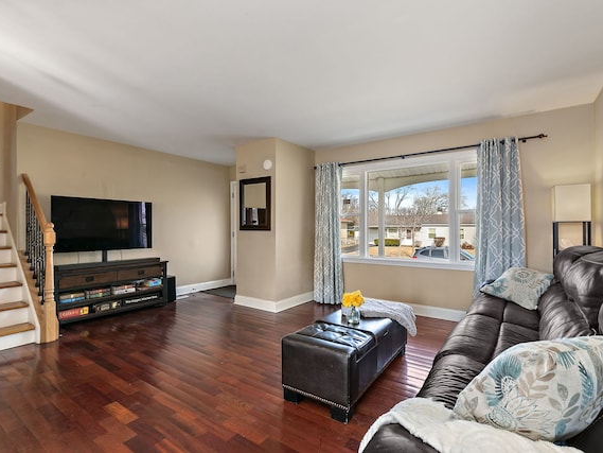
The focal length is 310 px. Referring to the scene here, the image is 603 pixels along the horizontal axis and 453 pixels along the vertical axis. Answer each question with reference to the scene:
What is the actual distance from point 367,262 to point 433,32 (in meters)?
3.28

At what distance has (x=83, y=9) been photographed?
6.02ft

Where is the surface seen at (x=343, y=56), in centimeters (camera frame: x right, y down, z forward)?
(32, -130, 239)

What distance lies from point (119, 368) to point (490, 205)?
4.21m

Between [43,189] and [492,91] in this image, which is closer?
[492,91]

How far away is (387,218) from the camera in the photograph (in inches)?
184

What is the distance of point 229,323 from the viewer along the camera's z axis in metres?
3.91

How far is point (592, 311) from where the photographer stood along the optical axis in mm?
1656

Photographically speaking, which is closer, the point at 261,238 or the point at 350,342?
the point at 350,342

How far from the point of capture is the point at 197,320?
13.1ft

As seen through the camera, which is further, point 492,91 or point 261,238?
point 261,238

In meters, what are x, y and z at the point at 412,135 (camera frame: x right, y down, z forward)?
(1.55, -1.27, 4.35)

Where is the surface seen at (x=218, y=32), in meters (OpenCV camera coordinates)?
(-0.56, -1.30, 2.08)

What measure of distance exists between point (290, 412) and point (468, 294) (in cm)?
295

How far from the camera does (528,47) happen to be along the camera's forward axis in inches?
88.9

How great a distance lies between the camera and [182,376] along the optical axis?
2517 mm

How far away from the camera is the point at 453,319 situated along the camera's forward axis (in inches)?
158

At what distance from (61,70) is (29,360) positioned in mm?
2558

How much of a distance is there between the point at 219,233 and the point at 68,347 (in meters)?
3.43

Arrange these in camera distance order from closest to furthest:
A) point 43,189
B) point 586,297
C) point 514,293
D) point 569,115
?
point 586,297, point 514,293, point 569,115, point 43,189

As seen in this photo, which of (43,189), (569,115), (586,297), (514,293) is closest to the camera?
(586,297)

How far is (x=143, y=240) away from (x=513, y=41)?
16.3ft

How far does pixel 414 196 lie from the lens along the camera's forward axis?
4.44 m
